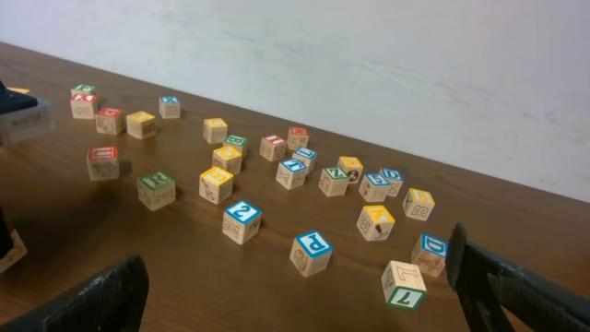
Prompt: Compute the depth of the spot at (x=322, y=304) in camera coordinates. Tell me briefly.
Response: Depth: 278 millimetres.

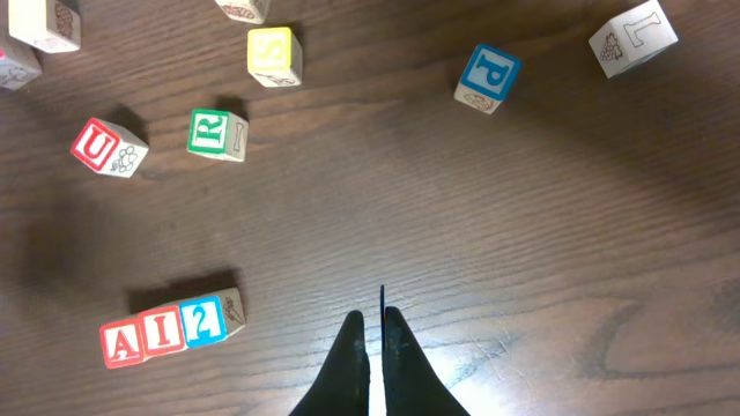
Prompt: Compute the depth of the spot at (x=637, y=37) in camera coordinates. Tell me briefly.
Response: Depth: 226 millimetres.

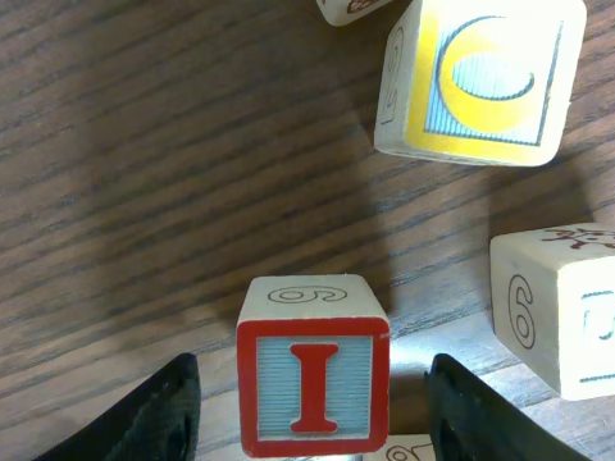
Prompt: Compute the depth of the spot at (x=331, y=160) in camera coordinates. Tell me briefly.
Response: Depth: 105 millimetres.

